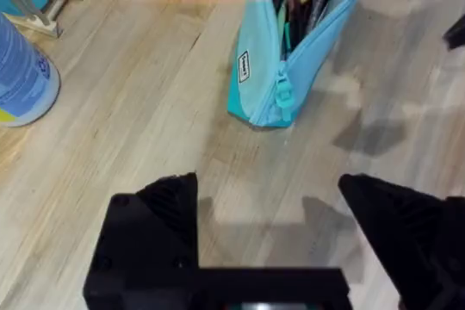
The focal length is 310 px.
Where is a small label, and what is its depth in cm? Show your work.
Pixel: (244, 58)
Edge pixels: (243, 53), (244, 80)
Size in the image = √((244 − 243)² + (80 − 53)²) = 27 px
Real size ≈ 3.1 cm
Depth = focal length × real size / size in the image = 310 × 3.1 / 27 = 35.6 cm
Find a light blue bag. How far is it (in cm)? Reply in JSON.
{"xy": [272, 81], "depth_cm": 29.4}
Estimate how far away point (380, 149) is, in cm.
34.3
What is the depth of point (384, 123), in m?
0.351
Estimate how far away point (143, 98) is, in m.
0.399
